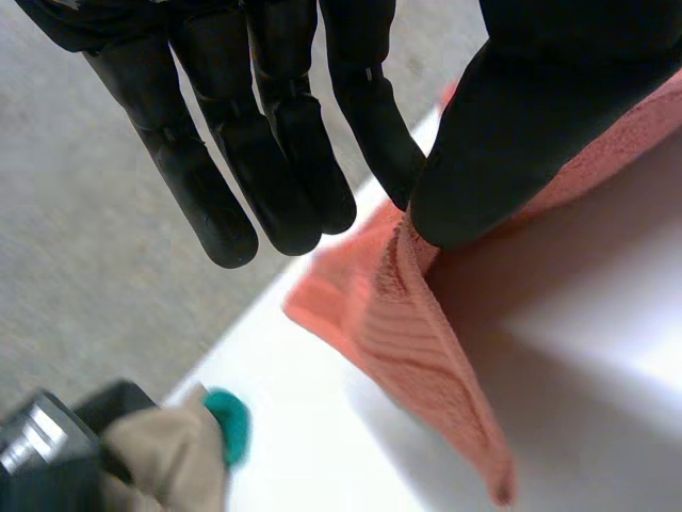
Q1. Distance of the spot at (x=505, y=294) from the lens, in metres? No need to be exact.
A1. It's about 0.23 metres away.

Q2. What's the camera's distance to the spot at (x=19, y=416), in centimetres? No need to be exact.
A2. 30 centimetres.

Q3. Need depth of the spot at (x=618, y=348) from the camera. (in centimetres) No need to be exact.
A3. The depth is 16 centimetres.

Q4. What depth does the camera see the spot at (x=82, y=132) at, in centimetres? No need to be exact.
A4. I'd estimate 53 centimetres.

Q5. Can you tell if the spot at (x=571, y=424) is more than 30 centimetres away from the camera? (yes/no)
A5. no

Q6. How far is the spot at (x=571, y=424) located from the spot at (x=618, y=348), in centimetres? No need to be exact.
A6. I get 4 centimetres.

